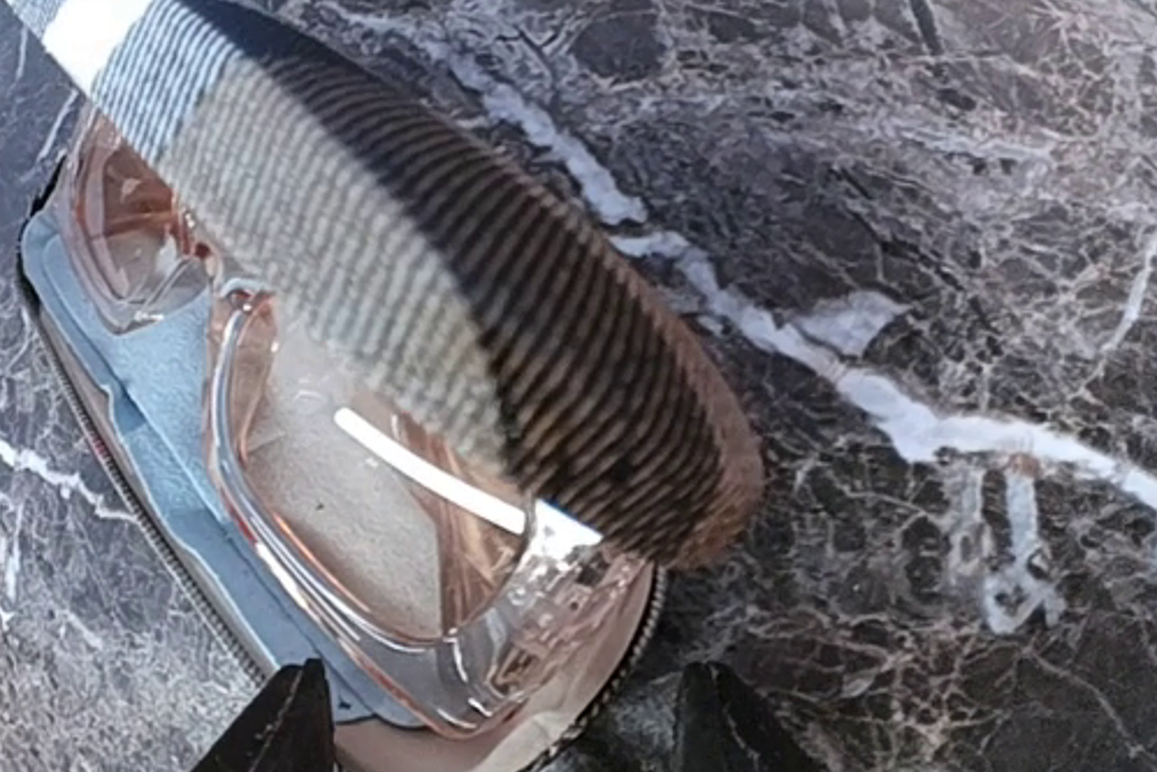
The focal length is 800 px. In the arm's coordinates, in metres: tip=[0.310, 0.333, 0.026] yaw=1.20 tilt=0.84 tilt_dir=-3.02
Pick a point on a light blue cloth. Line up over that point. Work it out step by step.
Light blue cloth: at (147, 369)
Spot straight below the gripper: (503, 704)
Offset right in the image ≈ -0.062 m
Offset up in the image ≈ 0.048 m
Image right, in the arm's axes = (cos(yaw), sin(yaw)) = (cos(1.20), sin(1.20)) = (0.362, 0.932)
Image up, in the arm's axes = (-sin(yaw), cos(yaw)) = (-0.932, 0.362)
Move = offset right × image right + offset up × image up = -0.062 × (0.362, 0.932) + 0.048 × (-0.932, 0.362) = (-0.067, -0.040) m
New position = tip + move = (0.310, 0.333) + (-0.067, -0.040) = (0.243, 0.293) m
Length of the move = √((-0.067)² + (-0.040)²) = 0.078 m
Lined up before the move (within 0.02 m)? 0.078 ≥ 0.02, so no
